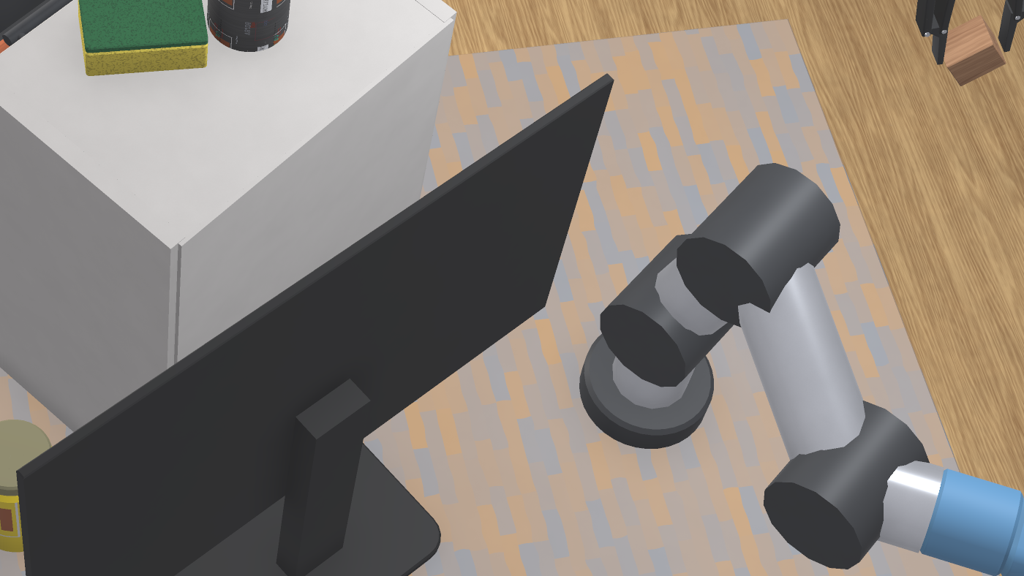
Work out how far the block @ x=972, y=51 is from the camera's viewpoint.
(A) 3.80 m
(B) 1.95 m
B

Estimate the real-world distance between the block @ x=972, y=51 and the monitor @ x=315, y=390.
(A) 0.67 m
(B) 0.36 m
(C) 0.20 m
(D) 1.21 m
A

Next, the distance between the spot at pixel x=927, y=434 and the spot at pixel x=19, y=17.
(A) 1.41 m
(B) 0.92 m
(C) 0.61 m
B

